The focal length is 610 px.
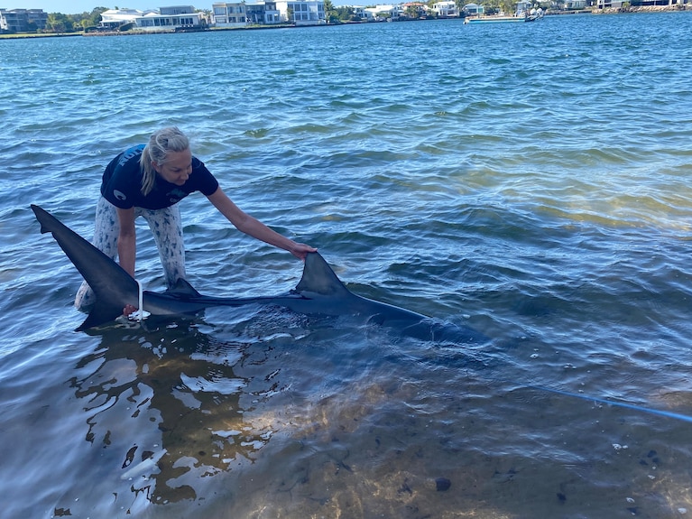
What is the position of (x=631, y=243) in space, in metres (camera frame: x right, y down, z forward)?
(3.58, -0.20, 7.65)

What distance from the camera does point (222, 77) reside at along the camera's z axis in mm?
30668

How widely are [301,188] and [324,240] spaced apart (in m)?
2.60

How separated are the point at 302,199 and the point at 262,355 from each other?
4.96 metres

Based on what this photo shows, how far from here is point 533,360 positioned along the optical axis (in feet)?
17.2

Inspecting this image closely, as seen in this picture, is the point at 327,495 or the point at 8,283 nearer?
the point at 327,495

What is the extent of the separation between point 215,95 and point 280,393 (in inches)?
790

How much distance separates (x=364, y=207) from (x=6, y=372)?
562 centimetres

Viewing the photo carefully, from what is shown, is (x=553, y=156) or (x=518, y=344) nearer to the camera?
(x=518, y=344)

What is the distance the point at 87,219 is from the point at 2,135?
881 cm

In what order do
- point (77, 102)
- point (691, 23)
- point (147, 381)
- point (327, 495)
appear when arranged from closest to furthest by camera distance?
point (327, 495) < point (147, 381) < point (77, 102) < point (691, 23)

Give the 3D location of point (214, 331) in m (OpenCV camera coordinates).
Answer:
(-1.26, 0.69, 5.84)

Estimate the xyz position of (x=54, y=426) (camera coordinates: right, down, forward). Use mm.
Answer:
(-2188, 1253, 4569)

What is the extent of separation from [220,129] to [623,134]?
979 centimetres

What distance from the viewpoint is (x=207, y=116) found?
18028mm

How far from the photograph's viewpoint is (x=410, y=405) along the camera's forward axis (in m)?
4.66

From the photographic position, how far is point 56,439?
4.42 metres

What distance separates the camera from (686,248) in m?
7.36

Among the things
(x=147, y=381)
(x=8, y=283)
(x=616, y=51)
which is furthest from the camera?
(x=616, y=51)

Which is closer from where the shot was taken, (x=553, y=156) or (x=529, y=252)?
(x=529, y=252)

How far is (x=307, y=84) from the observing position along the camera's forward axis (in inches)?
1008

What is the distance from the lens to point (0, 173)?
39.4 feet

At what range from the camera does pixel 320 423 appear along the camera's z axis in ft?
14.7
